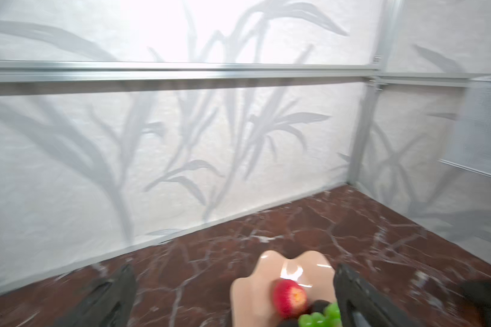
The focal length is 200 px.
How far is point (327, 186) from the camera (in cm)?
77.9
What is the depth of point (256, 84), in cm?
53.5
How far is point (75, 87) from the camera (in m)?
0.378
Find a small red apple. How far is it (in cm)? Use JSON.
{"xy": [290, 297], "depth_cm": 33.2}
